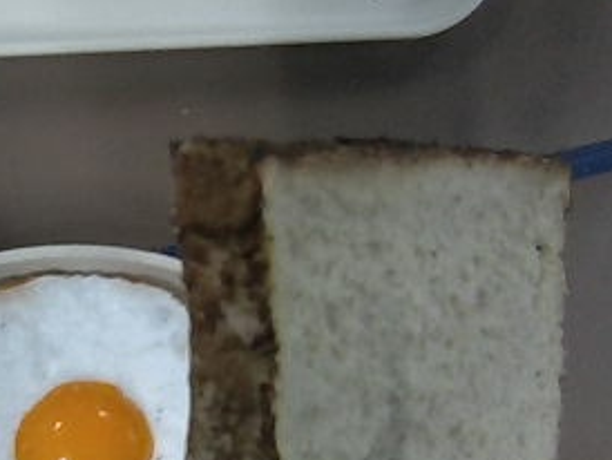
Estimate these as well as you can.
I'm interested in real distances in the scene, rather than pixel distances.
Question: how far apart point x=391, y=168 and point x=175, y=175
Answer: 0.031 meters

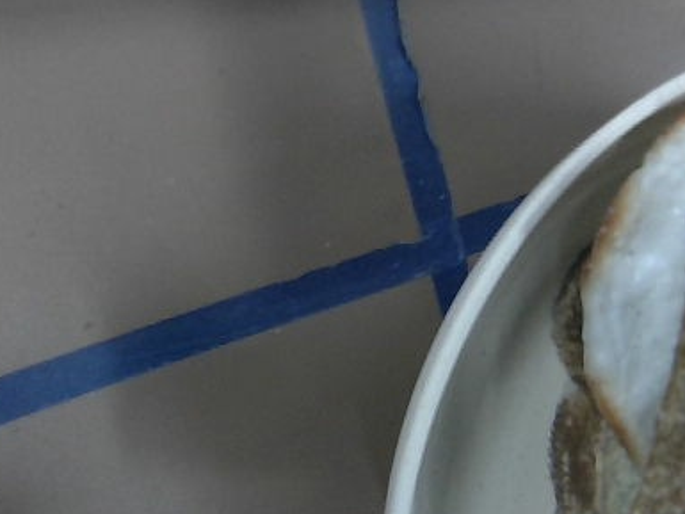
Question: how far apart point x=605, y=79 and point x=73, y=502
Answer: 0.162 meters

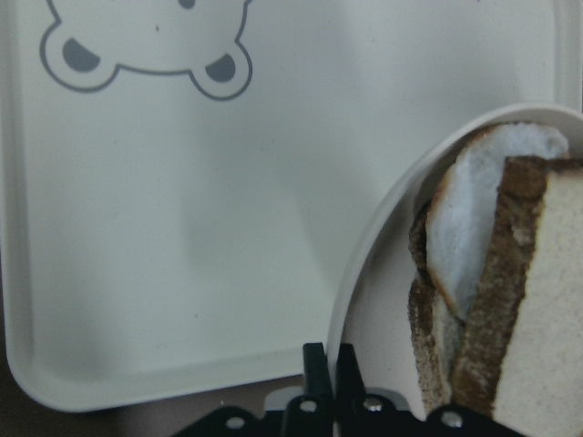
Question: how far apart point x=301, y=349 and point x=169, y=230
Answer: 0.108 meters

